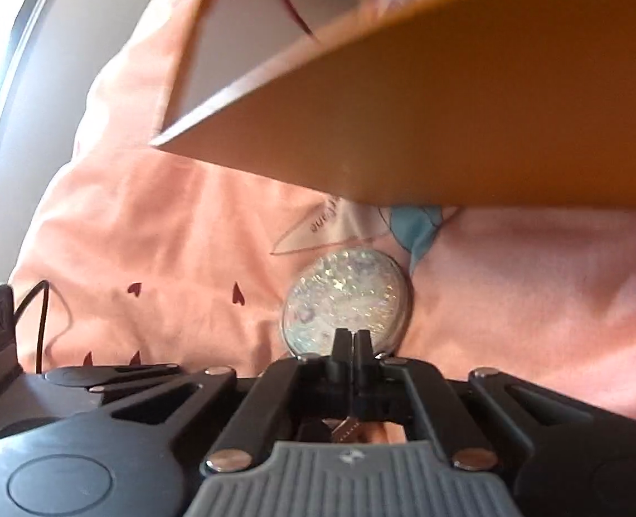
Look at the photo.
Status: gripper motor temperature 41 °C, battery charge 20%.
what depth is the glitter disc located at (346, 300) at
0.191 m
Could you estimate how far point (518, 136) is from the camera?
0.080 m
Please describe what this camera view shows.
A dark gripper reaches in from the bottom of the view toward a round, glittery object lying on pink fabric with small dark red hearts. A large orange-brown object with a straight edge fills much of the top. Part of a smooth grey surface shows at the upper left.
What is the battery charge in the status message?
The battery charge is 20%.
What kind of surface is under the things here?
They are on a slightly wrinkled pink cloth printed with small hearts and other designs.
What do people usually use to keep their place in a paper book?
A bookmark
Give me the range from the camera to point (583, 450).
0.050 m
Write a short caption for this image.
A black and grey gripper closes in on a sparkly round object on pink fabric.
